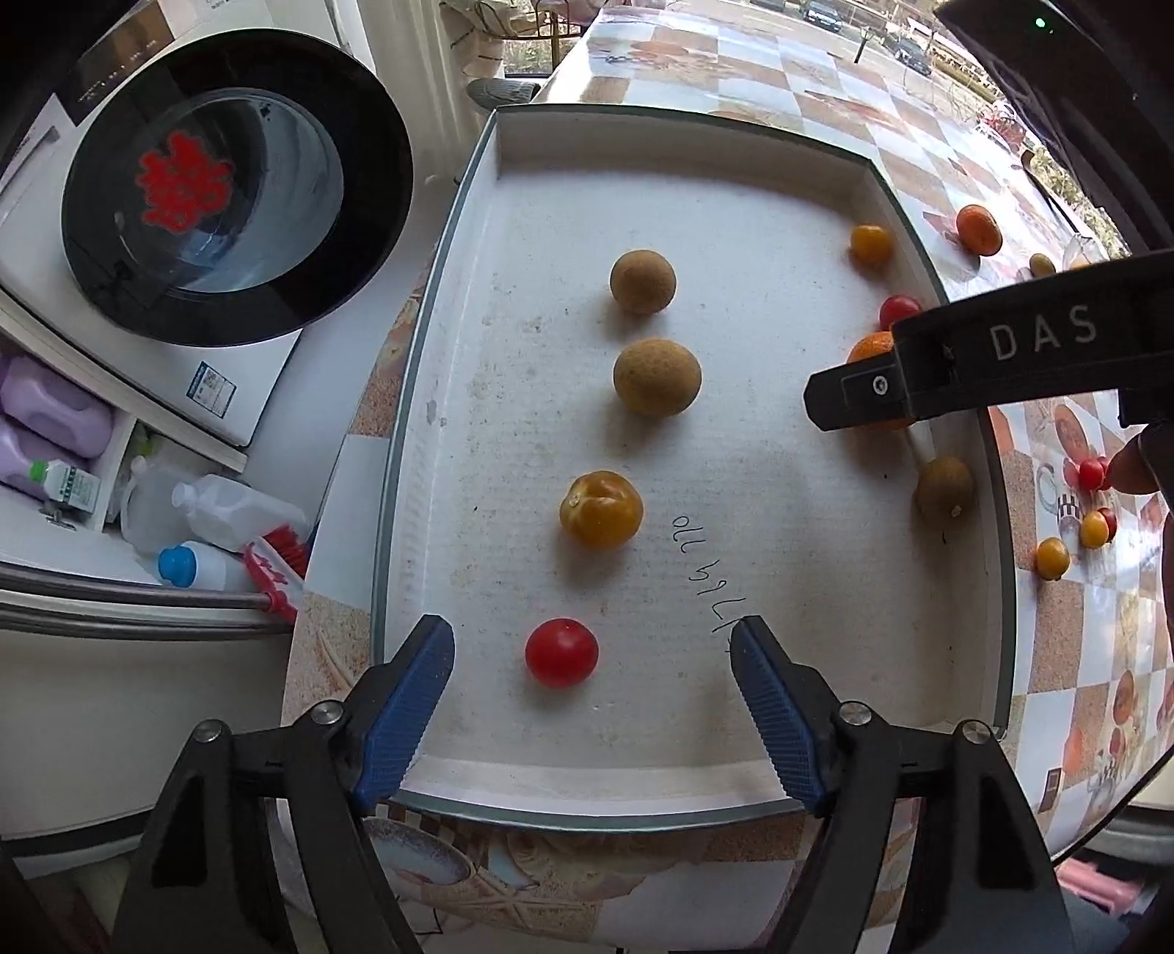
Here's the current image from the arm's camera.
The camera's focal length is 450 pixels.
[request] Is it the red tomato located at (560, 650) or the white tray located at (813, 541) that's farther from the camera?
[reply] The white tray
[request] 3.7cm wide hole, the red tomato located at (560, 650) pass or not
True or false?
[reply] True
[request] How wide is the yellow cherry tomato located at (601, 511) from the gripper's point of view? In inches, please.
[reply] About 0.9in
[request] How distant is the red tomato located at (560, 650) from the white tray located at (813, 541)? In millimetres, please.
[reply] About 91mm
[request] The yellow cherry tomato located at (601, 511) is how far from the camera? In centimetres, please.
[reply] About 12.2cm
